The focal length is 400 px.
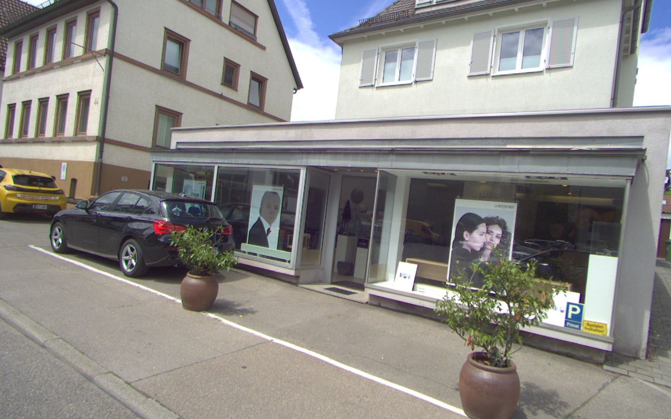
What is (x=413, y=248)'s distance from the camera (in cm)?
907

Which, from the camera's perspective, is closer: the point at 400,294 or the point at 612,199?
the point at 400,294

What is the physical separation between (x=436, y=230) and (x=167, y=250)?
8.40m

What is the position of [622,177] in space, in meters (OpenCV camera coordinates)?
(3.41, -0.37, 4.57)

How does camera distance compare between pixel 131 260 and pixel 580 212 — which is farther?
pixel 580 212

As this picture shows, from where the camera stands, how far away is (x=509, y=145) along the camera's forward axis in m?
5.99

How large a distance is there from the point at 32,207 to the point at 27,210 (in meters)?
0.13

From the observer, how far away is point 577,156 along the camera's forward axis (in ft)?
15.8

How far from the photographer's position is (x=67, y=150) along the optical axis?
49.9 ft

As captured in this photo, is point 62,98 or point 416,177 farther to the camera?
point 62,98

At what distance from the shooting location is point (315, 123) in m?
8.20

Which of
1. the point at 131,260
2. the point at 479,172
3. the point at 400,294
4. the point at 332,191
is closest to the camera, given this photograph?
the point at 479,172

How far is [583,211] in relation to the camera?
10116 mm

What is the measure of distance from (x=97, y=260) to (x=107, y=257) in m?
0.56

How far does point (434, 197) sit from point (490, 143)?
21.2 ft

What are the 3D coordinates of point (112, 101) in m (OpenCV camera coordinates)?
(-7.70, -3.59, 14.22)

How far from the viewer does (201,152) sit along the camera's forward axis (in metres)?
9.23

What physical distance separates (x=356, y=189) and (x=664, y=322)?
8.33 meters

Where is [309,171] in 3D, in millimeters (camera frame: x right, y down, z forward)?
(-480, -676, 7454)

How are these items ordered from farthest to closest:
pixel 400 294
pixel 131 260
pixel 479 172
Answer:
1. pixel 131 260
2. pixel 400 294
3. pixel 479 172

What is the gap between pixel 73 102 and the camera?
601 inches

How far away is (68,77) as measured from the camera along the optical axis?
15681 mm

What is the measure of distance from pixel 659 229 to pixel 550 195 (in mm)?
5848
